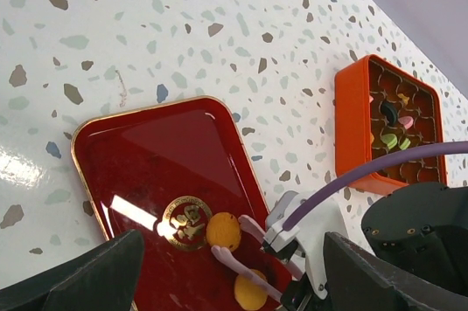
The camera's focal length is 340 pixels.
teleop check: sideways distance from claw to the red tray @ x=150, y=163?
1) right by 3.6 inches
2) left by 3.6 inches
2
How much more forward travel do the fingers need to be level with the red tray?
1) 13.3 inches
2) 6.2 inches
2
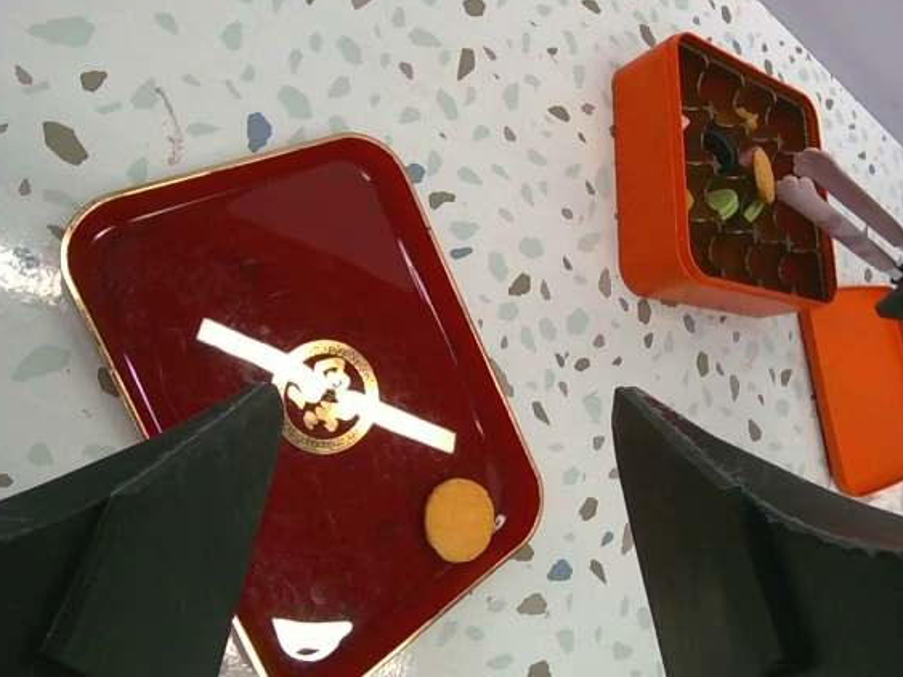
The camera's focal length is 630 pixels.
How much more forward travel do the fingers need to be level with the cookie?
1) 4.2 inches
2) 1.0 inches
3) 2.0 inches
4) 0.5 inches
3
